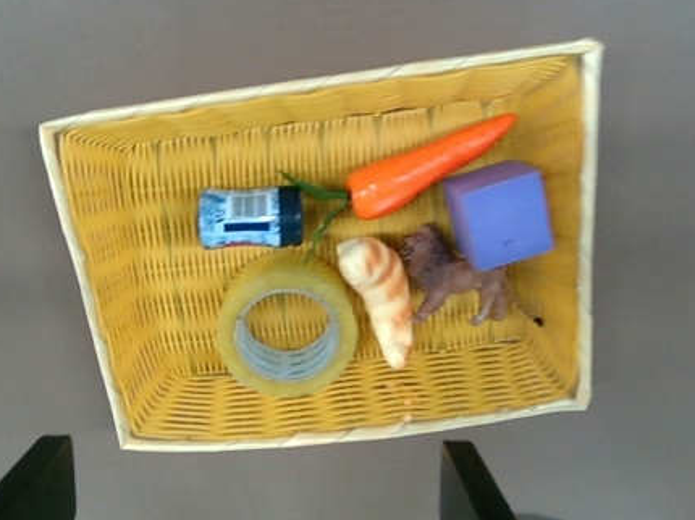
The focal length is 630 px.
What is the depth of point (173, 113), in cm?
43.3
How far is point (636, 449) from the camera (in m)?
0.585
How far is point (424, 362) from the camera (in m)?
0.546
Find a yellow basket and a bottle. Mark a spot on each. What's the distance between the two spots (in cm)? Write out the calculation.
Yellow basket: at (92, 273), depth ≈ 47.7 cm
Bottle: at (249, 218), depth ≈ 46.9 cm
Offset across the image ≈ 12.8 cm
Depth offset = 47.7 − 46.9 = 0.8 cm
Distance = √(offset across the image² + depth offset²) = √(12.8² + 0.8²) = 12.8 cm
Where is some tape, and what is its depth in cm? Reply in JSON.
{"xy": [291, 325], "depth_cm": 54.6}
